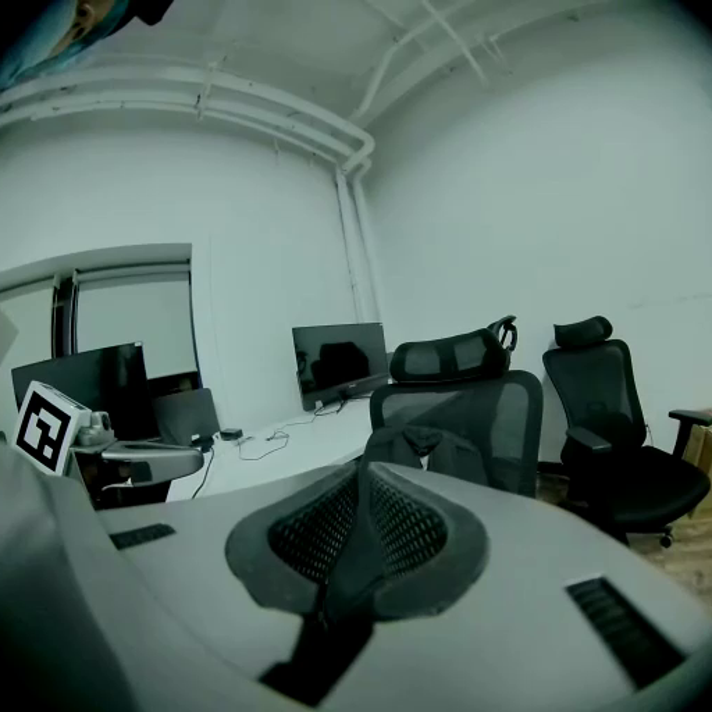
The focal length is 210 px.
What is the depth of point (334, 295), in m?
1.616
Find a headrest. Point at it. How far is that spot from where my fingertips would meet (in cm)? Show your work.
Where the fingertips would meet: pixel (347, 457), depth ≈ 10.7 cm
Headrest: pixel (474, 355), depth ≈ 65.1 cm
Forward = object depth − fingertip depth = 65.1 − 10.7 = 54.4 cm
Right of the fingertips ≈ 38.6 cm
Down from the fingertips ≈ -6.5 cm
Total distance = √(forward² + right² + down²) = √(54.4² + 38.6² + (-6.5)²) = 67.0 cm
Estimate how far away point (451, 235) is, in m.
1.476
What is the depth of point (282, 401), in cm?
124.9
